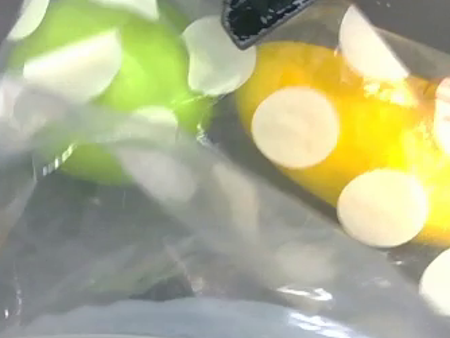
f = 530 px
**Question:** In the camera image, which side of the oval plastic fruit @ <349, 136>, left or right, is the one nearer the gripper?
(1) left
(2) right
**Answer:** (1) left

**Question:** Between the green apple and the oval plastic fruit @ <349, 136>, which would max() with key set to pixel x return, the green apple or the oval plastic fruit @ <349, 136>?
(1) the oval plastic fruit
(2) the green apple
**Answer:** (1) the oval plastic fruit

**Question:** Swinging the camera to the left, is the green apple lost from view earlier or later than the middle of the current shot?
(1) earlier
(2) later
**Answer:** (2) later

